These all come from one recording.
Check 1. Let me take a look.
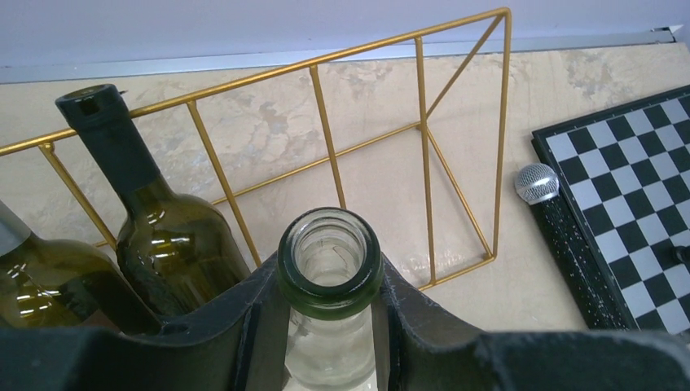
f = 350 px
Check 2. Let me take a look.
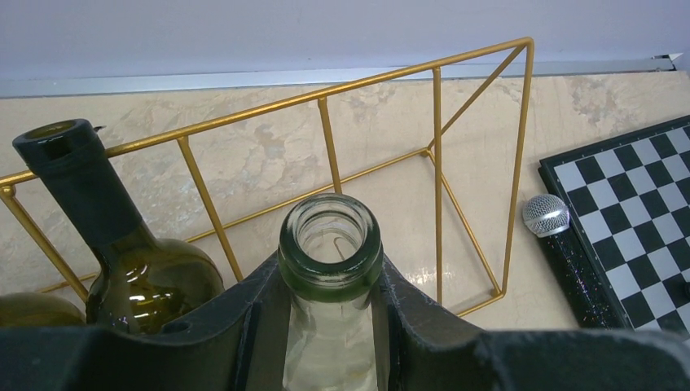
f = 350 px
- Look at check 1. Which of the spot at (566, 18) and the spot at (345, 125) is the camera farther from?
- the spot at (566, 18)
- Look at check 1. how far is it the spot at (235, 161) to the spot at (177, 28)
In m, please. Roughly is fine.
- ~0.18 meters
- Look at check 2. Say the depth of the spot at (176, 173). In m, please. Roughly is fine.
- ~0.39 meters
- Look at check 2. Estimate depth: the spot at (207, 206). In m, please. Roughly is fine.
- ~0.22 meters
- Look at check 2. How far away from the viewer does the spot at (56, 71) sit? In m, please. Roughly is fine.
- ~0.41 meters
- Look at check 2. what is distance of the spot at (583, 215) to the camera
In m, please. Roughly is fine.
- ~0.44 meters
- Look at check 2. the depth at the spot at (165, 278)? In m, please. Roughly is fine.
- ~0.19 meters
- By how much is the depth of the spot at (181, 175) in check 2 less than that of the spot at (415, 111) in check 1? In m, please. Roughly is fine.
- 0.09 meters
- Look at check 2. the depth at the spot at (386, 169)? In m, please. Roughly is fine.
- ~0.44 meters
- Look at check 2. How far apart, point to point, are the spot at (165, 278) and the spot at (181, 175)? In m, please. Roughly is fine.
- ~0.23 meters
